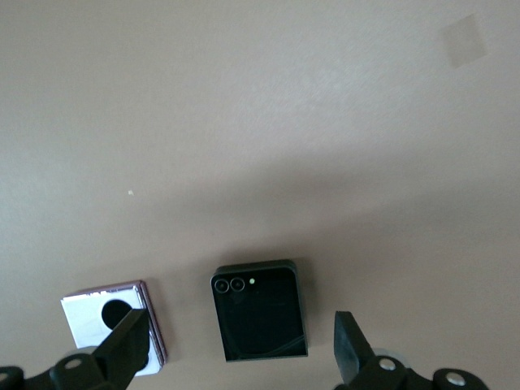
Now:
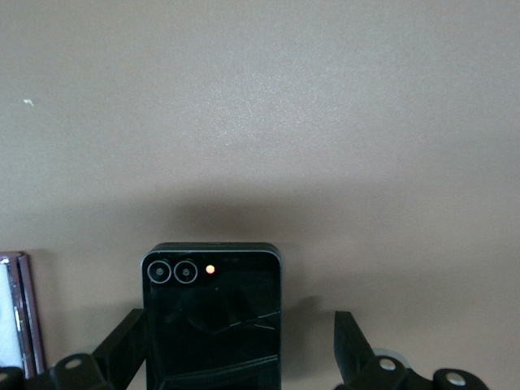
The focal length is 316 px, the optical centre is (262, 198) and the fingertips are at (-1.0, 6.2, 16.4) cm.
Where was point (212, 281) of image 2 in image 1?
[254, 288]
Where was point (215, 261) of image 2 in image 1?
[254, 275]
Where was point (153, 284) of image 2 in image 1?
[219, 294]
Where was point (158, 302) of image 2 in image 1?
[224, 303]
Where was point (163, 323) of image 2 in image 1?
[229, 315]
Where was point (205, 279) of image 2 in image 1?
[250, 287]
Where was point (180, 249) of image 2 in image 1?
[232, 270]
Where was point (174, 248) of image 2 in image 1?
[228, 269]
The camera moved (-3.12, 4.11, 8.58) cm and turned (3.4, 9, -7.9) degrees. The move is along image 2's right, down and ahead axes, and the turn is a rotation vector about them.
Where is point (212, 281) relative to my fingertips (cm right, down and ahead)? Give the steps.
Same point in image 1: (254, 288)
Lens distortion: small
Corrected for the turn = (254, 288) rotated by (-3.4, -9, 7.9) degrees = (189, 305)
Parallax in y = 305 - 281 = 24 px
Pixels from centre = 305 - 198 = 107 px
Depth = (focal length × move down - pixels from centre × move ahead) / parallax = (316 × 4.11 - 107 × 8.58) / 24 = (1298.76 - 918.06) / 24 = 380.7 / 24 = 15.9 cm
Right of the camera = (x - centre x) × depth / focal length = (212 - 262) × 15.9 / 316 = -2.5 cm
Down from the camera = (y - centre y) × depth / focal length = (281 - 198) × 15.9 / 316 = 4.2 cm
Offset = (right, down, depth) - fingertips = (-2.5, 4.2, 15.9) - (-1.0, 6.2, 16.4) = (-1.5, -2.0, -0.5) cm
Would closing now pinch that exact spot? no
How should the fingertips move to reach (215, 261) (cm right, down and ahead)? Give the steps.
Same point in image 1: (254, 275)
Lens distortion: small
Corrected for the turn = (254, 275) rotated by (-3.4, -9, 7.9) degrees = (191, 291)
Parallax in y = 291 - 261 = 30 px
Pixels from centre = 291 - 198 = 93 px
Depth = (focal length × move down - pixels from centre × move ahead) / parallax = (316 × 4.11 - 93 × 8.58) / 30 = (1298.76 - 797.94) / 30 = 500.82 / 30 = 16.7 cm
Right of the camera = (x - centre x) × depth / focal length = (215 - 262) × 16.7 / 316 = -2.5 cm
Down from the camera = (y - centre y) × depth / focal length = (261 - 198) × 16.7 / 316 = 3.3 cm
Offset = (right, down, depth) - fingertips = (-2.5, 3.3, 16.7) - (-1.0, 6.2, 16.4) = (-1.5, -2.9, 0.3) cm
Would closing now pinch that exact spot? no
